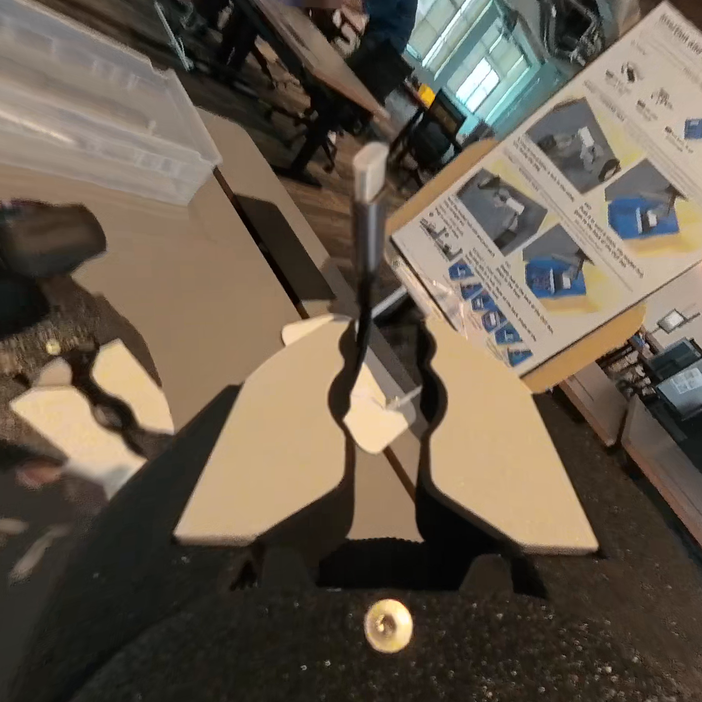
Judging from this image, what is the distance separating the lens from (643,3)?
421.2 centimetres

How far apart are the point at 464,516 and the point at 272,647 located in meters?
0.034

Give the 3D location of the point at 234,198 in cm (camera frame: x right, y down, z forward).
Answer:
(-20.5, -27.5, 73.7)

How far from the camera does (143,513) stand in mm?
70

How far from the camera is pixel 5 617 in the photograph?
273 mm

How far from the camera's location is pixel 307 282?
713 millimetres

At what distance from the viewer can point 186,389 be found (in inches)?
17.42

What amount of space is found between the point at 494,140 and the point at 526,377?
0.336 meters

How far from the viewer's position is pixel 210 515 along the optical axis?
2.71 inches

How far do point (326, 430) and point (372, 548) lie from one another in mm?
429

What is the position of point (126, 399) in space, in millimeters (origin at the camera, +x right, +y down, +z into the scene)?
(-134, 29, 256)

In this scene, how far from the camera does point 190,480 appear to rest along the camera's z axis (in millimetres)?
75

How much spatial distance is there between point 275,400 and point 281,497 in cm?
2.6

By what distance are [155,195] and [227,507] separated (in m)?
0.625

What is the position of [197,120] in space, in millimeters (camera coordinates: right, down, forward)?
(-222, -341, 607)

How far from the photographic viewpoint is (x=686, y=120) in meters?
0.433

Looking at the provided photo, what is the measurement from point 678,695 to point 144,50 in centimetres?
353.6

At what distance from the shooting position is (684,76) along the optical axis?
0.435 meters
